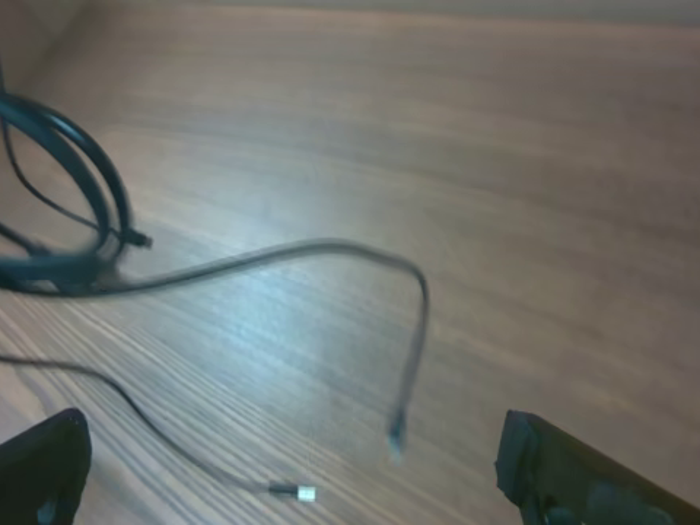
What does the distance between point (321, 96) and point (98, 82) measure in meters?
0.436

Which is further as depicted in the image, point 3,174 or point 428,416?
point 3,174

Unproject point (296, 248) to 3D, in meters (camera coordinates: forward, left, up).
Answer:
(0.502, 0.058, 0.015)

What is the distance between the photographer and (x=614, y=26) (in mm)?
517

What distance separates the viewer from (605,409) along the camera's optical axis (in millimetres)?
368

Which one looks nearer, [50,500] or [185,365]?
[50,500]

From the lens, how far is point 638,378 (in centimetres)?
37.2

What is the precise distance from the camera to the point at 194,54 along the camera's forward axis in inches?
28.03

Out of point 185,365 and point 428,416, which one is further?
point 185,365

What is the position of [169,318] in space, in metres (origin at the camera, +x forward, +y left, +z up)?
(0.508, 0.200, -0.062)

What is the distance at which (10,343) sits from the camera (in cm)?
55.7

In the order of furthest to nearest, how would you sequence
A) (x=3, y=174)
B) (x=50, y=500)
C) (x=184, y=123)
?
(x=3, y=174), (x=184, y=123), (x=50, y=500)

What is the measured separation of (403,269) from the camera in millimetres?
460

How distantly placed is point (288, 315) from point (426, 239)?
6.10 inches

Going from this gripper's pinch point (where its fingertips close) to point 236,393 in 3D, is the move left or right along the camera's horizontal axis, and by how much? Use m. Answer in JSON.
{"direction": "left", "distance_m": 0.100}

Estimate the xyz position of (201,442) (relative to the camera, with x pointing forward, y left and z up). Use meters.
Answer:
(0.436, 0.141, -0.171)

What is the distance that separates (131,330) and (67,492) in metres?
0.478

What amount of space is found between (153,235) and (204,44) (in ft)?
1.118

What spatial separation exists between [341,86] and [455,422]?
0.412 meters

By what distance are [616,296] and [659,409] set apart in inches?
3.46

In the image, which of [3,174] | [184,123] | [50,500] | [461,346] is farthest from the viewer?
[3,174]

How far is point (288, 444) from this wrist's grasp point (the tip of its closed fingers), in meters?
0.347

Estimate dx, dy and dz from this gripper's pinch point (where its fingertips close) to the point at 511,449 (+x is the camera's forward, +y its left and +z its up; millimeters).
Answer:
(4, -42, -3)

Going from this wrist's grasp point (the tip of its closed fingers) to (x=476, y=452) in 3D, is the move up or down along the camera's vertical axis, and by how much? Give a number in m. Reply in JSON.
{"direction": "down", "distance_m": 0.113}

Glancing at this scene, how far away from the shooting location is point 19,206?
26.47 inches

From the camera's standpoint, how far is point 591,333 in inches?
15.49

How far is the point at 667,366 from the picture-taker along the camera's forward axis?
37.0 centimetres
